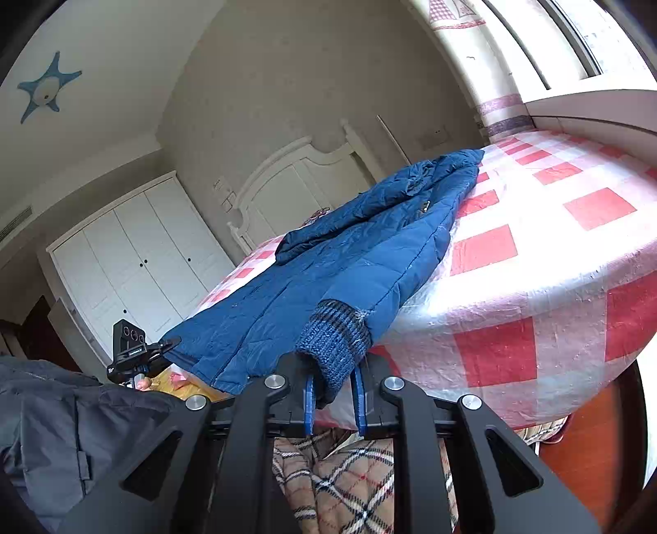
- camera depth of the headboard seen at (296,180): 167 cm.
- the plaid blanket seen at (349,472) depth from viewpoint: 22 cm.
- straight-line distance the headboard seen at (296,180) to the plaid blanket seen at (349,472): 171 cm.
